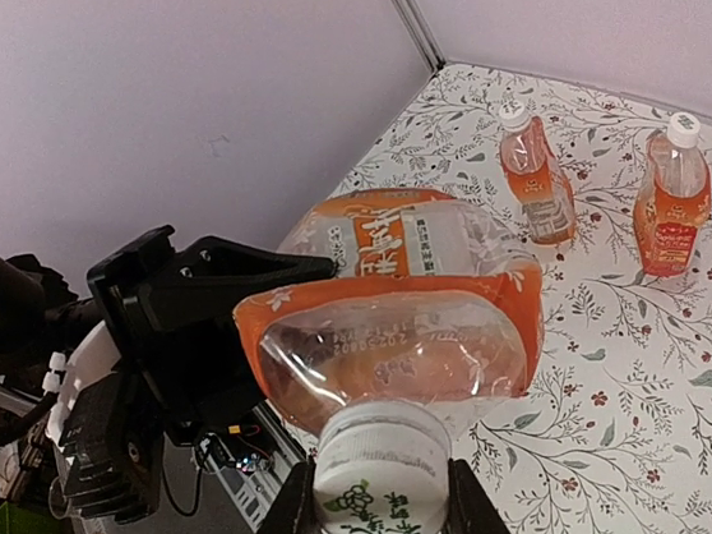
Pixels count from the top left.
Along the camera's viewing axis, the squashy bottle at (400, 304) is 0.126 m out.
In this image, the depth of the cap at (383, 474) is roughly 0.076 m.
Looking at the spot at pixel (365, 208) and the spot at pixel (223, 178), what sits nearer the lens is the spot at pixel (365, 208).
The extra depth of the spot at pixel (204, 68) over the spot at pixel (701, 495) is 0.314 m.
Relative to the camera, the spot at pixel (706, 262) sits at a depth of 0.392 m.
